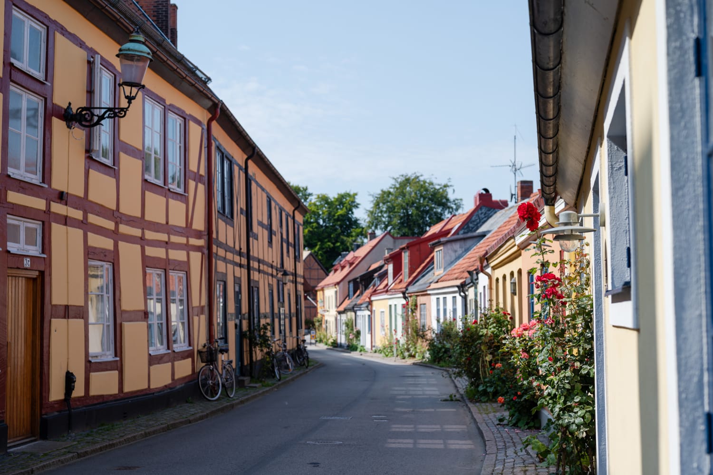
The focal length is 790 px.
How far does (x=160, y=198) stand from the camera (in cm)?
1483

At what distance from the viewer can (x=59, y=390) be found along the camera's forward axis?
35.5 ft

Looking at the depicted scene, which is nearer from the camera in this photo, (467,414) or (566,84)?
(566,84)

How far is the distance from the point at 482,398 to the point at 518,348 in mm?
5770

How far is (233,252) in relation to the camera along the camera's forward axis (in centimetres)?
2080

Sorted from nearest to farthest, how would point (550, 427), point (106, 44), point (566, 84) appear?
point (566, 84)
point (550, 427)
point (106, 44)

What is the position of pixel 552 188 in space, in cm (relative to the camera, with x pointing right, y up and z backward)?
(187, 47, -756)

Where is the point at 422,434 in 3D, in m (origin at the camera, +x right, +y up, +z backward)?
(0.96, -2.88, -11.57)

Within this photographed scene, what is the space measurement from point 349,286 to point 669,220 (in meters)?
58.3

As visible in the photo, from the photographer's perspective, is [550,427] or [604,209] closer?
[604,209]

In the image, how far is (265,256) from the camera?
27.0 meters

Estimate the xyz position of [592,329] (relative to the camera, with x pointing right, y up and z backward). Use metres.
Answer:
(2.16, -0.84, -7.26)

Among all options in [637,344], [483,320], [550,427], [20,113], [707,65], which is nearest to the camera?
[707,65]

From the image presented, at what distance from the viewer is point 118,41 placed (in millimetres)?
13289

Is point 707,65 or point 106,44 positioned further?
point 106,44

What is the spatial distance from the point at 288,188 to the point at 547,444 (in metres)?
23.6

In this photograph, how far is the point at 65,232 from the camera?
440 inches

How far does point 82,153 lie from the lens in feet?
38.3

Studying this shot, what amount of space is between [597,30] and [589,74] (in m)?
0.64

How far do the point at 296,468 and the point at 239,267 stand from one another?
1322 cm

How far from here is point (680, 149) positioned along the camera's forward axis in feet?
7.59

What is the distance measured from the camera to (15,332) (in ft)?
32.8

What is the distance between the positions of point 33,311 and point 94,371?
1797 mm
